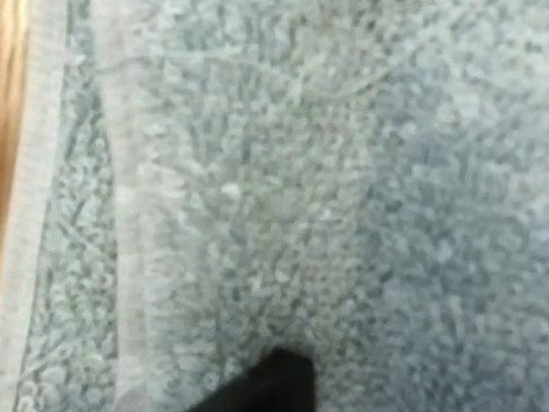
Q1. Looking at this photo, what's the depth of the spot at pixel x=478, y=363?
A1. 13.9 cm

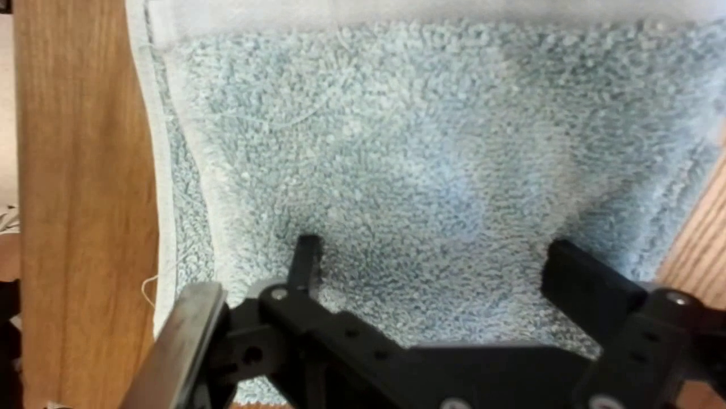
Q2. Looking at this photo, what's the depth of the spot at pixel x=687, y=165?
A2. 14.1 cm

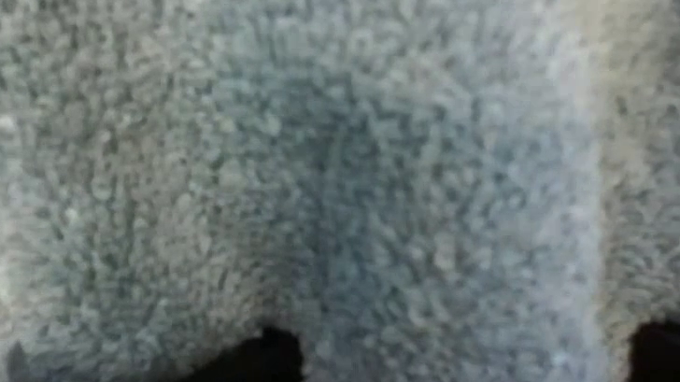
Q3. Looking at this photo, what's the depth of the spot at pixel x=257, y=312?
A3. 12.9 cm

